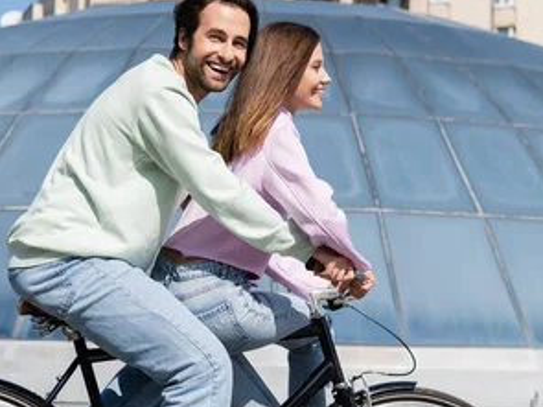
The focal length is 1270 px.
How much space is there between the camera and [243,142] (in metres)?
4.04

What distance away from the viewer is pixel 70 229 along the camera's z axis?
3740mm

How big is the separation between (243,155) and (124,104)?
470 millimetres

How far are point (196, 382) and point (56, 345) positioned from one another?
5.44 metres

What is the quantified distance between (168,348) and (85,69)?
8.64m

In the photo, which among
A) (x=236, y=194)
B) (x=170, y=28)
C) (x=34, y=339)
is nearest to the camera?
(x=236, y=194)

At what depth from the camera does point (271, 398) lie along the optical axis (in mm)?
4126

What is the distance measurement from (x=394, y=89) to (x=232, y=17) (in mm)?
7832

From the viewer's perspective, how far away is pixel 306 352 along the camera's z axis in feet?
13.4

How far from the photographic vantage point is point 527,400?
8817mm

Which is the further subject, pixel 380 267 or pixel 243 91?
pixel 380 267

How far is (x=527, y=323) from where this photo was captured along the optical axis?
929cm

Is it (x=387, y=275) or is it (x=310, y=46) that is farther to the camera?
(x=387, y=275)

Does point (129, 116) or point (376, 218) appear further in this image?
point (376, 218)

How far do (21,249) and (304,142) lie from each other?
699cm

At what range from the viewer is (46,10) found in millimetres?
73850

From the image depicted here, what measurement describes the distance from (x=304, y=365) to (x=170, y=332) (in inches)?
24.1

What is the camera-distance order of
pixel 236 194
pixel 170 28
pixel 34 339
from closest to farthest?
pixel 236 194 → pixel 34 339 → pixel 170 28

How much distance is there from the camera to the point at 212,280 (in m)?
3.97

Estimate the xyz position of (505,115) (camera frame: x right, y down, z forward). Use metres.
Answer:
(2.13, -0.81, 11.61)

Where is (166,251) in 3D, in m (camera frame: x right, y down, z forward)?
(-0.34, 0.15, 4.08)

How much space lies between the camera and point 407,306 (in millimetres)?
9270

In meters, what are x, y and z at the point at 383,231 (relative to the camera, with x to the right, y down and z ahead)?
(0.86, 0.21, 9.78)
